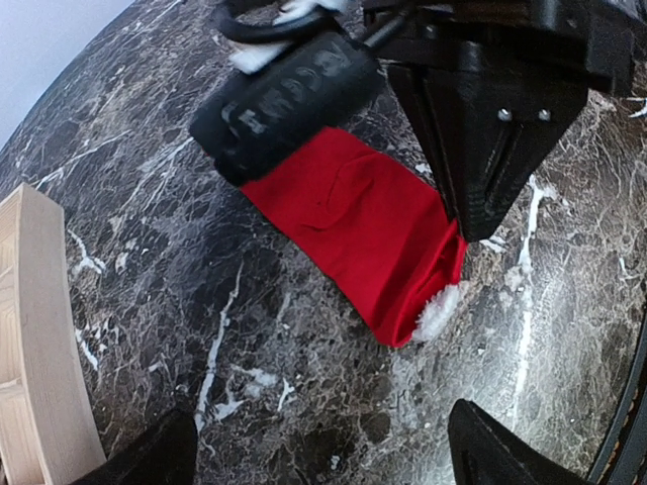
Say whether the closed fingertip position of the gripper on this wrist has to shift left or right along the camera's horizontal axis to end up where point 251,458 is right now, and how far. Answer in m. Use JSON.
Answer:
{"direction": "left", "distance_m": 0.037}

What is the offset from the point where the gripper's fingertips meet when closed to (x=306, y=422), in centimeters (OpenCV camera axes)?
(-0.7, 4.2, 7.6)

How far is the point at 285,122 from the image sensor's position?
0.271ft

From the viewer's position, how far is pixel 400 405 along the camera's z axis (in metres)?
0.161

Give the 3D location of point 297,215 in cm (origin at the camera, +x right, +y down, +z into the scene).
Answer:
(-1.0, -1.7, 20.8)

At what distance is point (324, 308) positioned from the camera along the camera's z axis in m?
0.187

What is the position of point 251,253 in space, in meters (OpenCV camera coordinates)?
(-0.039, 0.006, 0.208)

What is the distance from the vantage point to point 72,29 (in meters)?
0.378

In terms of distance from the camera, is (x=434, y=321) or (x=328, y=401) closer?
(x=434, y=321)

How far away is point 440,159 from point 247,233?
0.130m

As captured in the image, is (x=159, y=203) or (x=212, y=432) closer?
(x=212, y=432)

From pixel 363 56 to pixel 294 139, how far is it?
29 millimetres

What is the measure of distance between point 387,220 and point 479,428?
0.134 m

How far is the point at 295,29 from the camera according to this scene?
2.68 inches

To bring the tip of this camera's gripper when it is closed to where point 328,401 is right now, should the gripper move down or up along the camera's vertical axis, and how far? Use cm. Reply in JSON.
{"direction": "down", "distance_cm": 3.0}

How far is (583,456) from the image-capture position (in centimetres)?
12.6

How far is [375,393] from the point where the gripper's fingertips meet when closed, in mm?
85

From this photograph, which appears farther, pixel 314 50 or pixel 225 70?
pixel 225 70

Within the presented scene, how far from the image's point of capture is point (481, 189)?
4.64 inches

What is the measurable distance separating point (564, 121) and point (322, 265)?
140 millimetres

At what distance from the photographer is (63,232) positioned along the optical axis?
24.9cm

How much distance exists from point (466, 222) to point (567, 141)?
0.149 metres

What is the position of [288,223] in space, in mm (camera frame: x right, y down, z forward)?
(-16, -12, 208)

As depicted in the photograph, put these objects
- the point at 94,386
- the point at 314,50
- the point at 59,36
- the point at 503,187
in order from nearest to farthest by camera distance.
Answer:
the point at 314,50 < the point at 503,187 < the point at 94,386 < the point at 59,36

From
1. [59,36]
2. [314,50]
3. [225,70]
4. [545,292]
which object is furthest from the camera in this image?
[59,36]

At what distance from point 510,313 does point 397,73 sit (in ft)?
0.446

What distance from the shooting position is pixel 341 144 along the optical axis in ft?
0.713
